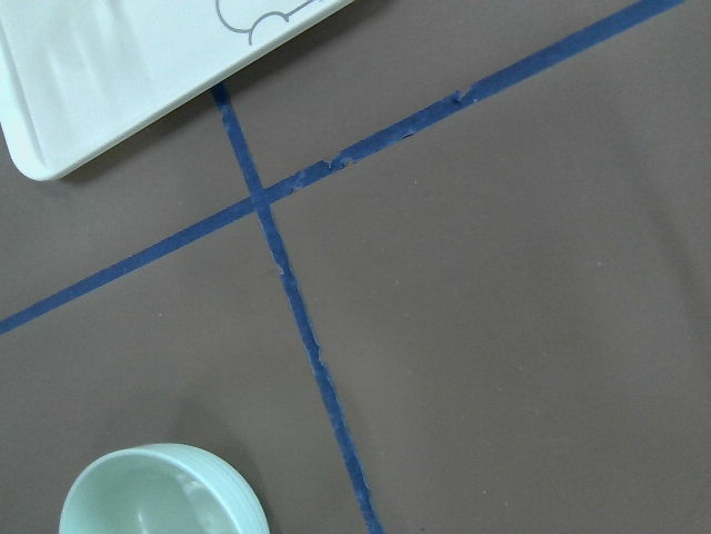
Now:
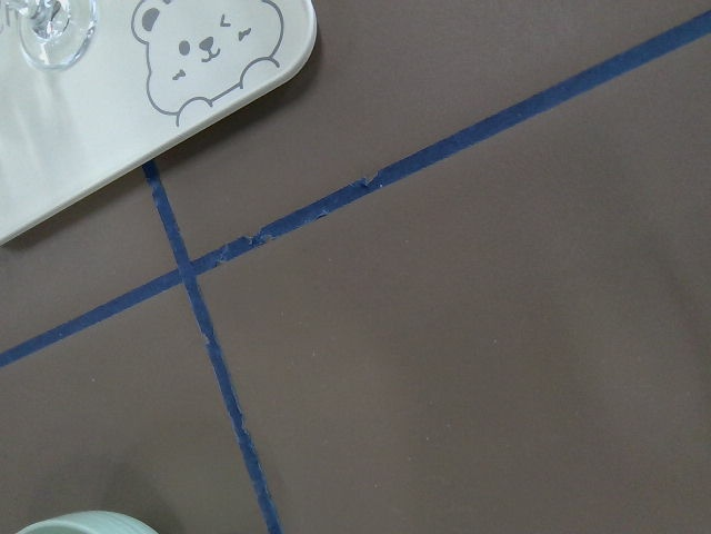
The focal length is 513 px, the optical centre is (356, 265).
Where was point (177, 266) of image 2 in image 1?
[249, 194]
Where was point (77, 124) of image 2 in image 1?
[141, 47]
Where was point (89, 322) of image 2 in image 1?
[155, 254]
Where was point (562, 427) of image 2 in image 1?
[674, 355]
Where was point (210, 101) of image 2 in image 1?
[286, 16]
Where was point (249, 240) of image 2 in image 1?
[328, 165]
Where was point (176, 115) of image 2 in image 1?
[248, 32]
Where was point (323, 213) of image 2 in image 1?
[410, 132]
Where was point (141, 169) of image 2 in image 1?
[211, 93]
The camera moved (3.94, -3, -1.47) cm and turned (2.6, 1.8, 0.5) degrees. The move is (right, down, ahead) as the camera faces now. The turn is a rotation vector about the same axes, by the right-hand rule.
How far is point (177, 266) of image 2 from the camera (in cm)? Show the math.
Match in image 1: (249, 194)
Lens distortion: small
With the camera's turn undone = (249, 194) rotated by (-2.6, -1.8, -0.5) degrees = (232, 218)
Disparity in x = 232 - 177 = 55 px
Pixels from centre = 232 - 356 = -124 px
Depth = (focal length × move right - pixels from centre × move ahead) / disparity = (513 × 3.94 - (-124) × (-1.47)) / 55 = (2021.22 - 182.28) / 55 = 1838.94 / 55 = 33.4 cm
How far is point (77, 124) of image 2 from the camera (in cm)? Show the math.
Match in image 1: (141, 47)
Lens distortion: small
With the camera's turn undone = (141, 47) rotated by (-2.6, -1.8, -0.5) degrees = (124, 73)
Disparity in y = 73 - 124 = -51 px
Pixels from centre = 73 - 265 = -192 px
Depth = (focal length × move down - pixels from centre × move ahead) / disparity = (513 × (-3) - (-192) × (-1.47)) / (-51) = (-1539 - 282.24) / (-51) = -1821.24 / (-51) = 35.7 cm
